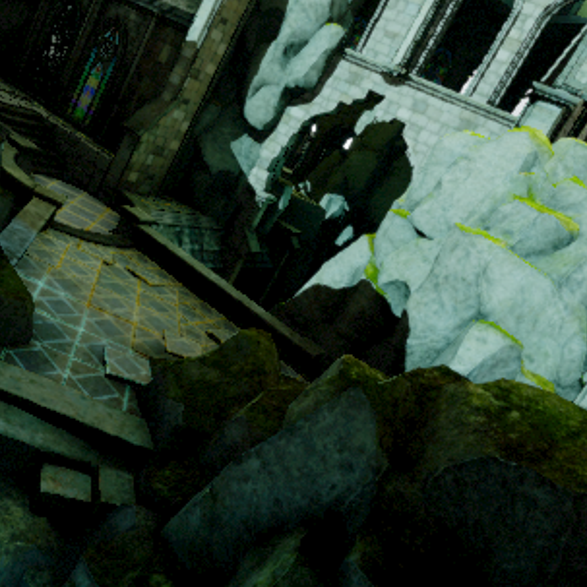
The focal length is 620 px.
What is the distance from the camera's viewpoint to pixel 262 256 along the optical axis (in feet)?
98.8

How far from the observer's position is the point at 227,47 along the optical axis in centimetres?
2304

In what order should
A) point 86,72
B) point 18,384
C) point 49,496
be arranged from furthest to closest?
point 86,72, point 18,384, point 49,496

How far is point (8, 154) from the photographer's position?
62.2 ft

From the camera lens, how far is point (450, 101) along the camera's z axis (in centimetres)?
2265

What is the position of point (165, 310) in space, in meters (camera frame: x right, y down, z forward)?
(-3.51, 0.42, 16.57)

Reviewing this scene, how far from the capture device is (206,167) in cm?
2493

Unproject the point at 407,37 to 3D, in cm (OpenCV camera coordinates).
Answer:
(401, -935, 2267)

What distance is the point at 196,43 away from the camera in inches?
851

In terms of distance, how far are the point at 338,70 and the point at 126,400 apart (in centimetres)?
1719

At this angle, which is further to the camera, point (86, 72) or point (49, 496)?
point (86, 72)

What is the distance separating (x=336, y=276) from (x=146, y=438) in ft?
30.8

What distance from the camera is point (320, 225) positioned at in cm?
3782

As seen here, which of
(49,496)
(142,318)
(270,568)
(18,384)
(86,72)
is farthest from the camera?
(86,72)

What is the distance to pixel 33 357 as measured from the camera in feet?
36.5

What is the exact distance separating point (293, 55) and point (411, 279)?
11720 mm

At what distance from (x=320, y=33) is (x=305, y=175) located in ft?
62.6

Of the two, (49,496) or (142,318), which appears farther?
(142,318)

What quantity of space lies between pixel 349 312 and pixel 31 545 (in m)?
11.1

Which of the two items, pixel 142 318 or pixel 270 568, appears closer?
pixel 270 568

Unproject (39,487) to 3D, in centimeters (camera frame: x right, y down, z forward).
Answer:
(-384, 289, 919)

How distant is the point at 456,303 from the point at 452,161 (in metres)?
4.52

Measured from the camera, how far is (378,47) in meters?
23.8
